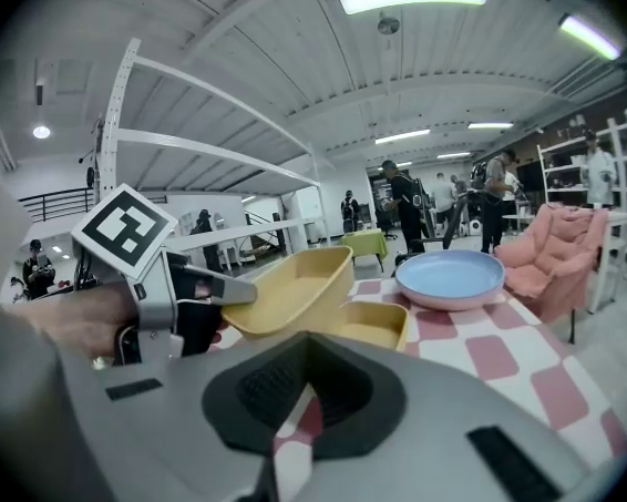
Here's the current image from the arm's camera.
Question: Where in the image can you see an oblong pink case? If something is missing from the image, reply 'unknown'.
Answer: unknown

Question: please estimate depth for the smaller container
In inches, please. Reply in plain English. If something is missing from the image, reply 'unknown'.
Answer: Depth: 11 inches.

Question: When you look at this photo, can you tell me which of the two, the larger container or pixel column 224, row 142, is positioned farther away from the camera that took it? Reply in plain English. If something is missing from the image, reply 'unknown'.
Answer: The more distant is pixel column 224, row 142.

